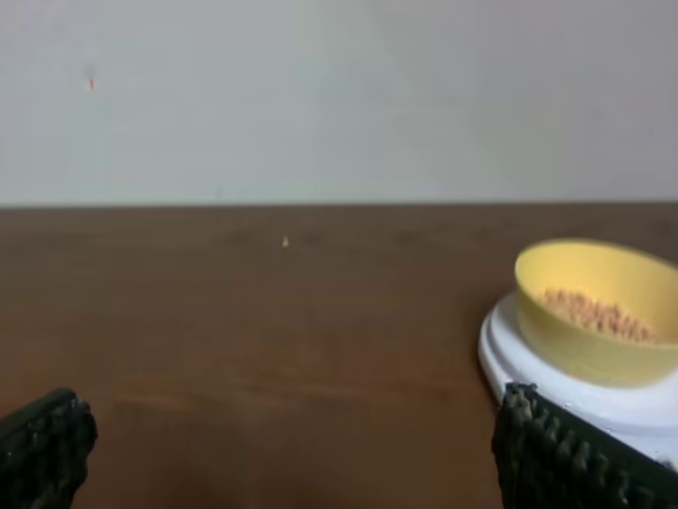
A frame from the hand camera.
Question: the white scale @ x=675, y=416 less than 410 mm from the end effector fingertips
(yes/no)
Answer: yes

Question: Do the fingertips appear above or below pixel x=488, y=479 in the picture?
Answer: above

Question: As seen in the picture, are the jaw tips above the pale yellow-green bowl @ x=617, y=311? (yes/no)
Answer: no

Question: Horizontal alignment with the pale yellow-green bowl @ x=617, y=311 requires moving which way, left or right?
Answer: right

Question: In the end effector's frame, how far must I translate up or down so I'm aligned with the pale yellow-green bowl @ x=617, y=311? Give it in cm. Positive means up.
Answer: -11

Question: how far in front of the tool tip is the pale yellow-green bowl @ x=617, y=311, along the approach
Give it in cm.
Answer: 21

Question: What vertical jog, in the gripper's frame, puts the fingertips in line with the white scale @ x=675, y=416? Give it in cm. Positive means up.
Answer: -13

